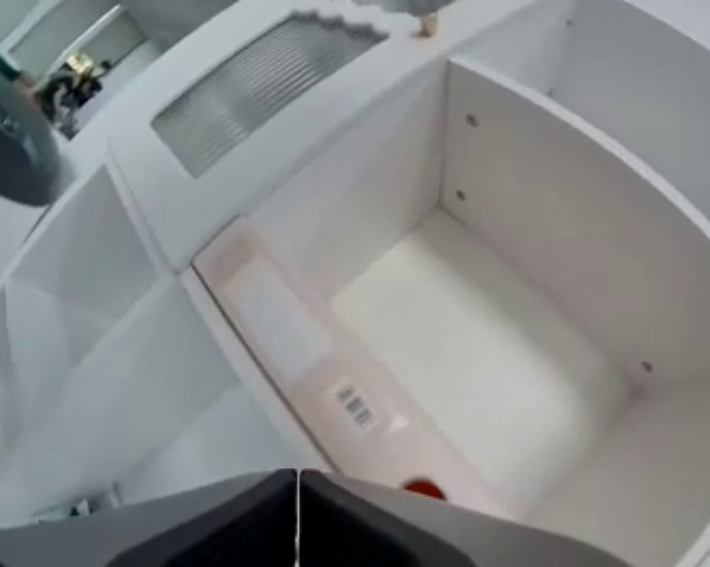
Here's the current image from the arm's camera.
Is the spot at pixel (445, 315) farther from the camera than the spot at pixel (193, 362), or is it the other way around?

The spot at pixel (445, 315).

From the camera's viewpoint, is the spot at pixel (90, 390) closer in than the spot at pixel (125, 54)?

Yes.

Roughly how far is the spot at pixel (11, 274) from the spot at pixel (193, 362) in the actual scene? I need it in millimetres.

328 mm.

